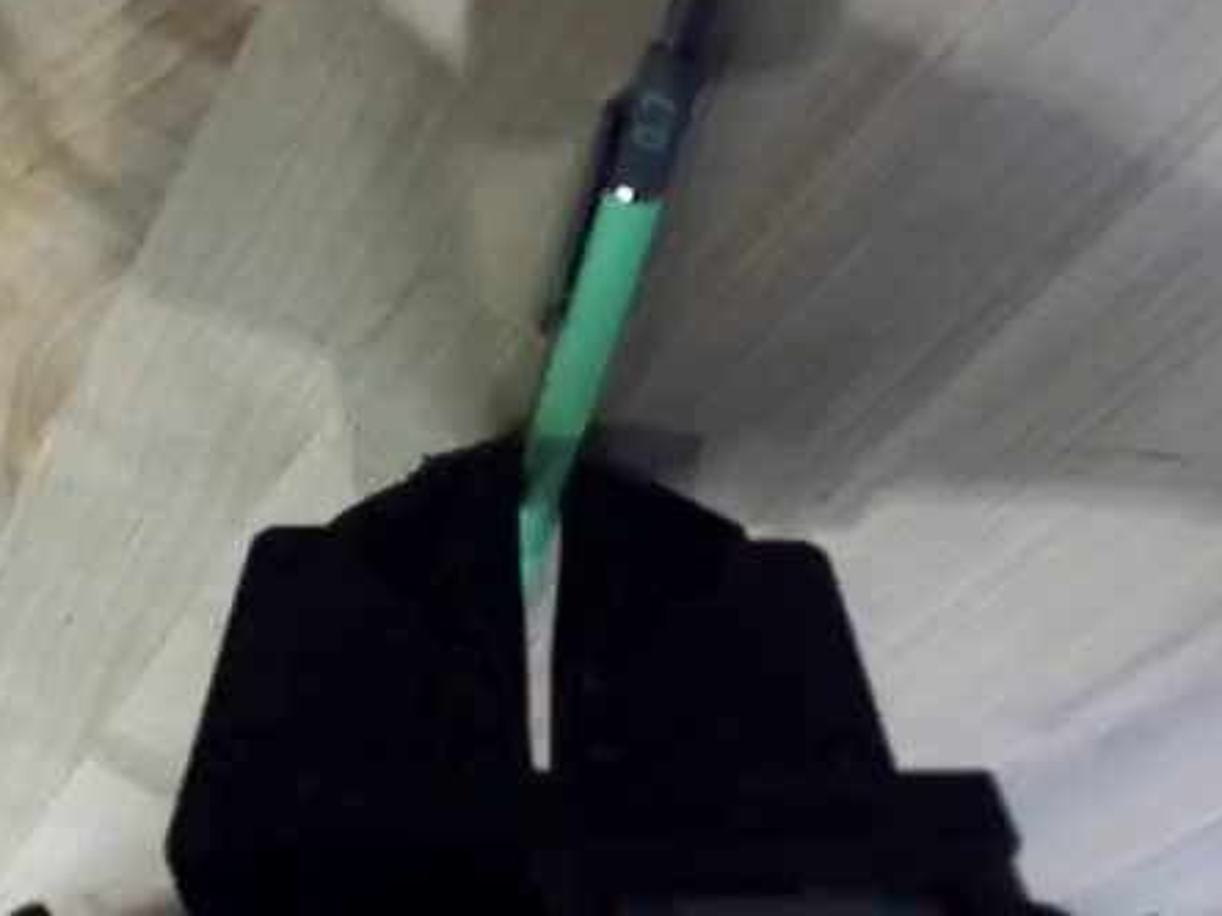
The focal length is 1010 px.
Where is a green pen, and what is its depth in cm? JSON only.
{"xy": [644, 125], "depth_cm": 15.7}
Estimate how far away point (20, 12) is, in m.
0.163
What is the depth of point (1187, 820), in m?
0.249
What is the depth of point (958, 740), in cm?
24.0
